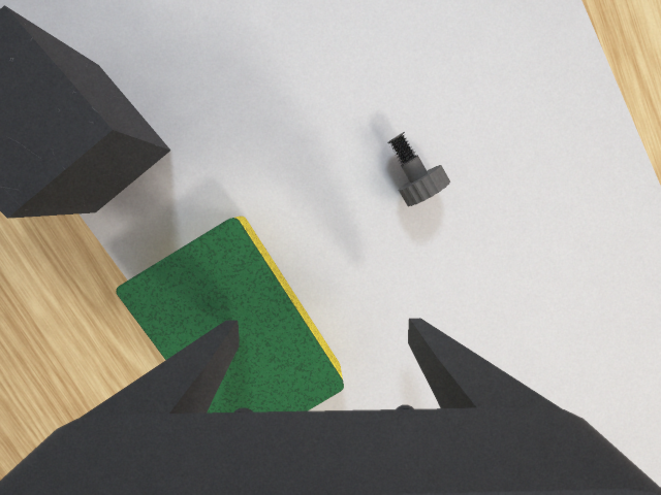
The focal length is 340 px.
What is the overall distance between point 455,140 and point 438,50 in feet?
0.153

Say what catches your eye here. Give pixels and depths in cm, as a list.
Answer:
- sponge (262, 308): 16.2 cm
- bolt (417, 174): 16.5 cm
- cube (63, 127): 12.0 cm

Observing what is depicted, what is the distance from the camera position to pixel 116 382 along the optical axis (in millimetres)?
188

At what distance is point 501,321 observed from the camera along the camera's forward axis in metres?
0.196

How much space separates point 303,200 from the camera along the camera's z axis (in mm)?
180

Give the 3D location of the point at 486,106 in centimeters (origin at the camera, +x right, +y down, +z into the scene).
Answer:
(8.3, -7.5, 17.8)

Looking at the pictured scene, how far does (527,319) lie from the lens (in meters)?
0.197

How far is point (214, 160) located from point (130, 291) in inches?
2.98

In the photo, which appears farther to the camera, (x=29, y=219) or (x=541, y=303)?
(x=541, y=303)

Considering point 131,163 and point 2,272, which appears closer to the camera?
point 131,163

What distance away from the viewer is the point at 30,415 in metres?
0.188

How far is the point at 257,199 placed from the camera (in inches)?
7.02

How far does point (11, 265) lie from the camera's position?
17.6cm

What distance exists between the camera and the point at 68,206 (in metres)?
0.149

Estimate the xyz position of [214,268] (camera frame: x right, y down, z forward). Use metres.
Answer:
(-0.055, 0.010, 0.158)

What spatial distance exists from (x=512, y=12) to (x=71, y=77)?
0.203m

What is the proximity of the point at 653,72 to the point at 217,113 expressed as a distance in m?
0.233
